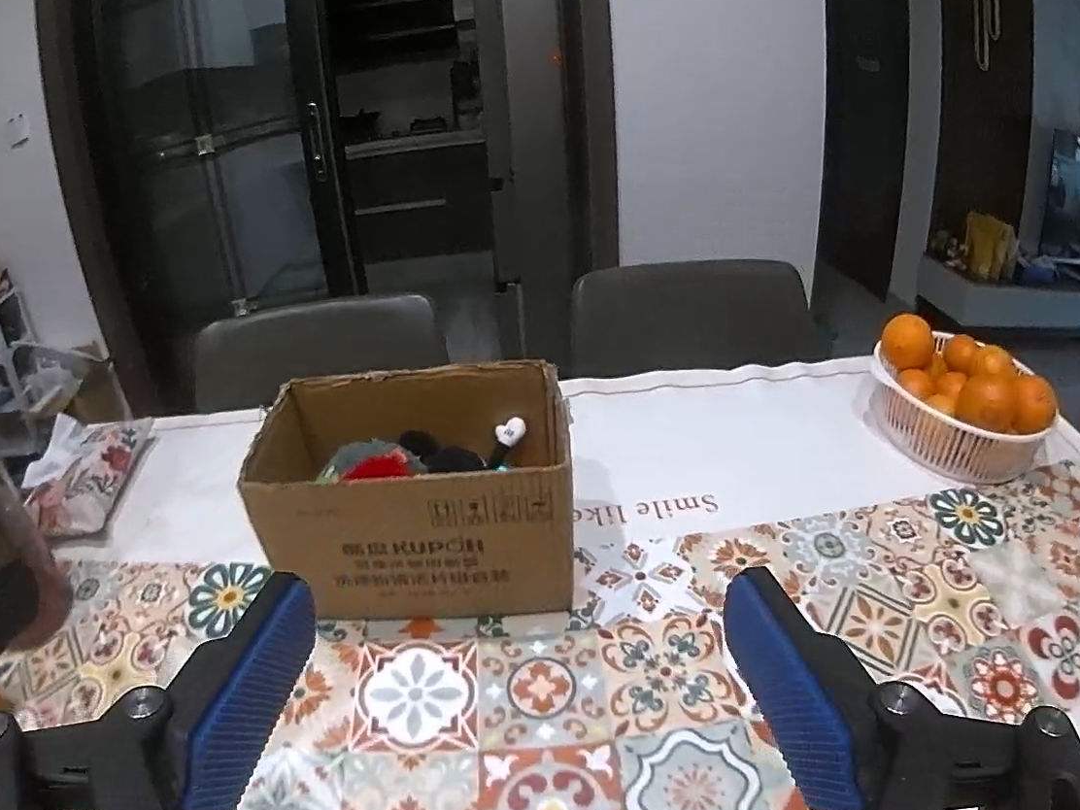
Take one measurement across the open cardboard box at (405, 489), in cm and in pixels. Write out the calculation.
Real span ≈ 20.4 cm
Opposite edges: (398, 370), (414, 617)
Span in the image = sqrt((414 - 398)^2 + (617 - 370)^2) = 248 px
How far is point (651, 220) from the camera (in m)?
1.46
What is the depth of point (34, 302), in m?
1.43
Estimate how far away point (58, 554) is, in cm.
52.8
